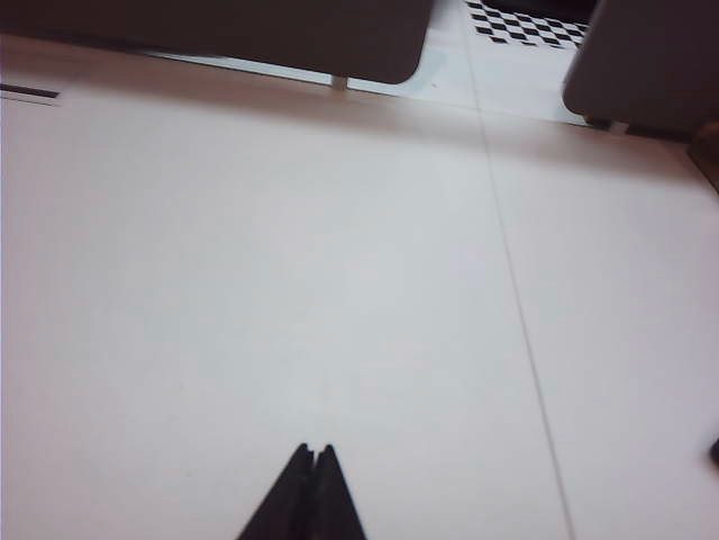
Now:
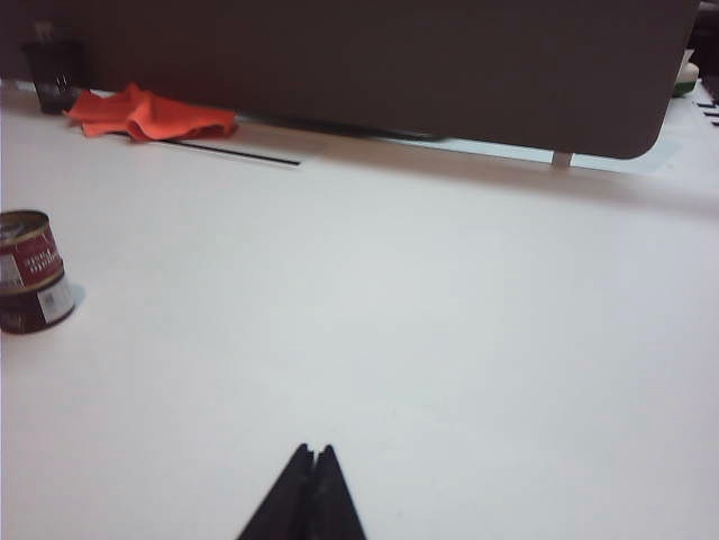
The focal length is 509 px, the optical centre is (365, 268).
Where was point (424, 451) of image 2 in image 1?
[211, 418]
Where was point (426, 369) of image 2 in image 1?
[212, 338]
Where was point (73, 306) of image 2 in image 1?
out of view
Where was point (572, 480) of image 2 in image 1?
[328, 415]
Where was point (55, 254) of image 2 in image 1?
out of view
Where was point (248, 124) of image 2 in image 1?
out of view
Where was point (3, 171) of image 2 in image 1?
out of view
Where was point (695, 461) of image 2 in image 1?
[417, 380]
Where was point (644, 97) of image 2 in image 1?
[405, 27]
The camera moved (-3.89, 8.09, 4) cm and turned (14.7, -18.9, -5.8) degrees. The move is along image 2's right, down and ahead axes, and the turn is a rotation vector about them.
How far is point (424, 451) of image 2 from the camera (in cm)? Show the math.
Match in image 1: (211, 418)
Lens distortion: small
Without the rotation = (211, 418) rotated by (-14.7, 18.9, 5.8) degrees = (355, 554)
Shift in y = 554 − 451 = 103 px
Pixels from centre = 554 − 268 = 286 px
Depth = (focal length × move down − pixels from centre × move ahead) ÷ shift = (509 × 8.09 − 286 × 4) ÷ 103 = (4117.81 − 1144) ÷ 103 = 2973.81 ÷ 103 = 28.9 cm
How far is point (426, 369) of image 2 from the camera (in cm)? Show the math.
Match in image 1: (212, 338)
Lens distortion: small
Without the rotation = (212, 338) rotated by (-14.7, 18.9, 5.8) degrees = (367, 465)
Shift in y = 465 − 369 = 96 px
Pixels from centre = 465 − 268 = 197 px
Depth = (focal length × move down − pixels from centre × move ahead) ÷ shift = (509 × 8.09 − 197 × 4) ÷ 96 = (4117.81 − 788) ÷ 96 = 3329.81 ÷ 96 = 34.7 cm
